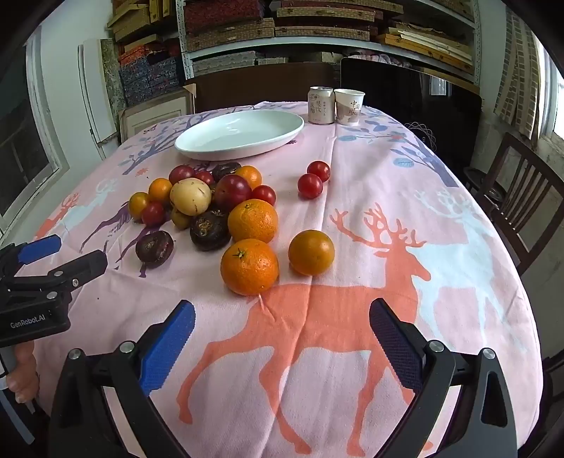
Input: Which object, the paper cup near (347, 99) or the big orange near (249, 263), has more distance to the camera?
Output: the paper cup
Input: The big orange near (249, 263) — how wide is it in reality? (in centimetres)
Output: 4.4 centimetres
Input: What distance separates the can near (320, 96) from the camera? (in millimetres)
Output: 406 millimetres
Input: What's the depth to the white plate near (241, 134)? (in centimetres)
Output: 42.0 centimetres
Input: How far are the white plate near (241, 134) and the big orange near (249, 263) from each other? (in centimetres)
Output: 36.7 centimetres
